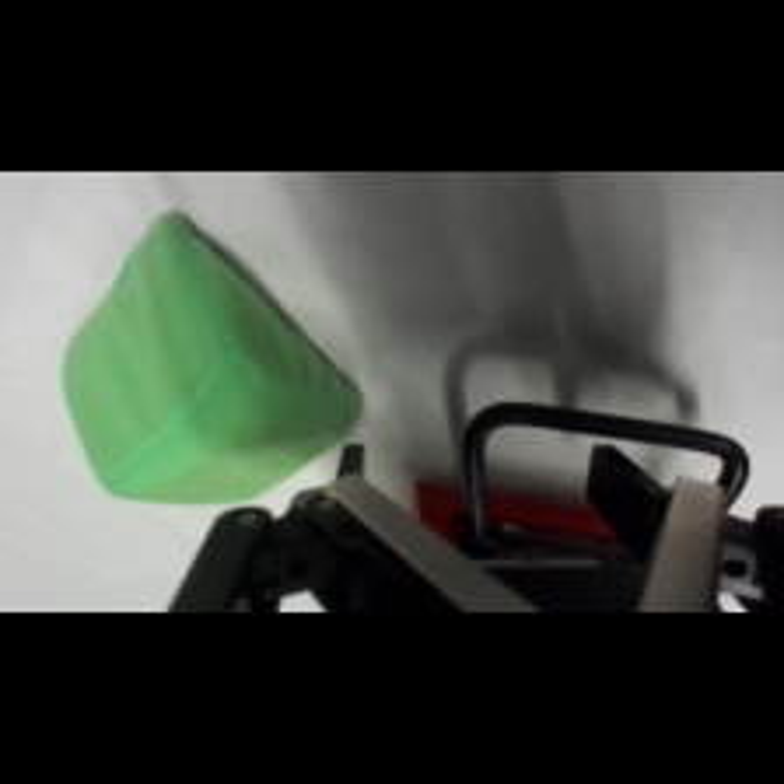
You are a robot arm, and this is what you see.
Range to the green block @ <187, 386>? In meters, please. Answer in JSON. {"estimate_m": 0.127}
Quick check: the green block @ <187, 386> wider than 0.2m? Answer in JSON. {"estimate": false}
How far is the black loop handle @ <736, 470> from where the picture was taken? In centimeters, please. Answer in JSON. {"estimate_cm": 14.2}
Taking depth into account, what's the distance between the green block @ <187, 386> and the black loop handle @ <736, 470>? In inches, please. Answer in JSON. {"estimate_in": 7.1}
